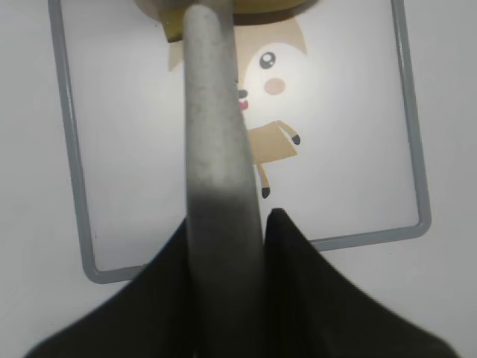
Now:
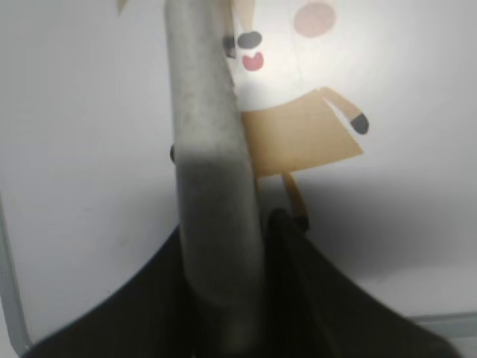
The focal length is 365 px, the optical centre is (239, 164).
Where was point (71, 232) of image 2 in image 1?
[128, 197]
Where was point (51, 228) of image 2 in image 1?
[115, 195]
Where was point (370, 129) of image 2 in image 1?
[301, 142]
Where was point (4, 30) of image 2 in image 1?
[93, 75]
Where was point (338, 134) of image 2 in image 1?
[285, 144]
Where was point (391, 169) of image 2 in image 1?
[311, 163]
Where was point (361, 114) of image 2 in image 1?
[297, 134]
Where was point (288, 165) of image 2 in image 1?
[260, 160]
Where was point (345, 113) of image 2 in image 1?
[289, 134]
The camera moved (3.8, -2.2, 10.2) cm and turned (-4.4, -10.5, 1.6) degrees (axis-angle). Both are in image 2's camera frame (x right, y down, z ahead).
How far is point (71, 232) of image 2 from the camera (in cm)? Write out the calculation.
Same point in image 1: (128, 197)
Lens distortion: small
With the camera's turn undone = (128, 197) rotated by (4.4, 10.5, -1.6) degrees = (199, 170)
Disparity in x = 199 - 71 = 128 px
Pixels from centre = 199 - 239 = -40 px
Depth = (focal length * move right - pixels from centre * move ahead) / disparity = (365 * 3.8 - (-40) * 10.2) / 128 = (1387 - (-408)) / 128 = 1795 / 128 = 14.0 cm
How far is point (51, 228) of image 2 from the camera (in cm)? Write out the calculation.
Same point in image 1: (115, 195)
Lens distortion: small
With the camera's turn undone = (115, 195) rotated by (4.4, 10.5, -1.6) degrees = (187, 168)
Disparity in x = 187 - 51 = 136 px
Pixels from centre = 187 - 239 = -52 px
Depth = (focal length * move right - pixels from centre * move ahead) / disparity = (365 * 3.8 - (-52) * 10.2) / 136 = (1387 - (-530.4)) / 136 = 1917.4 / 136 = 14.1 cm
